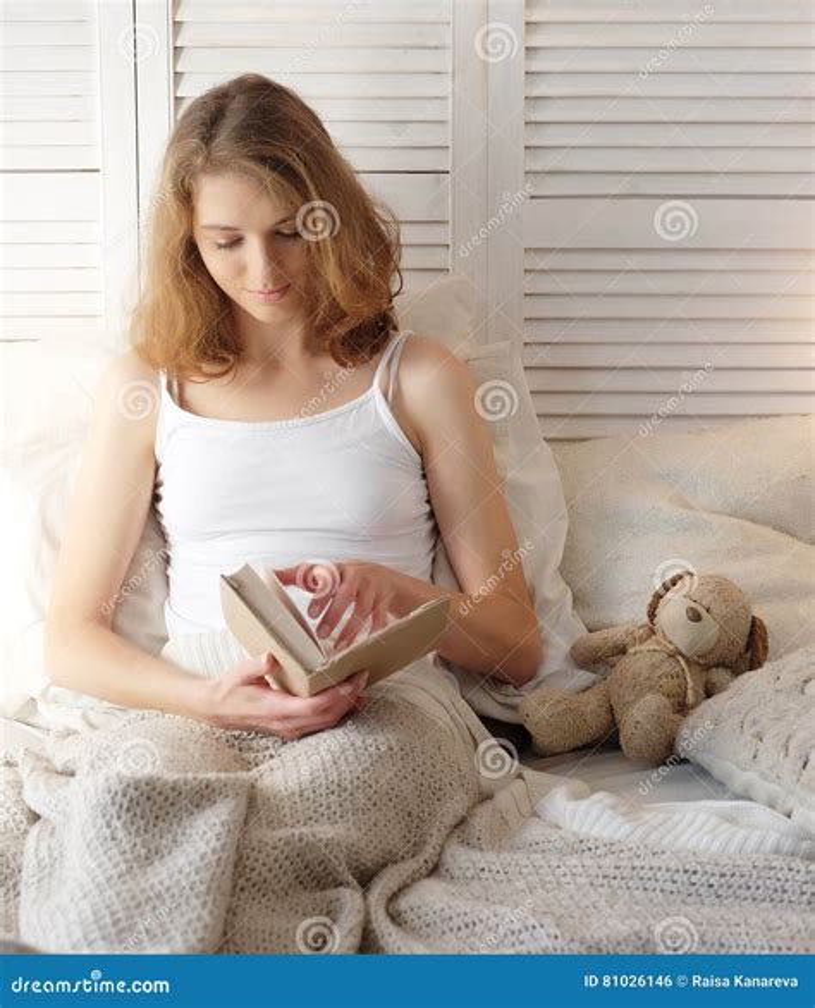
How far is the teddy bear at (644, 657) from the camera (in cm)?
162.8
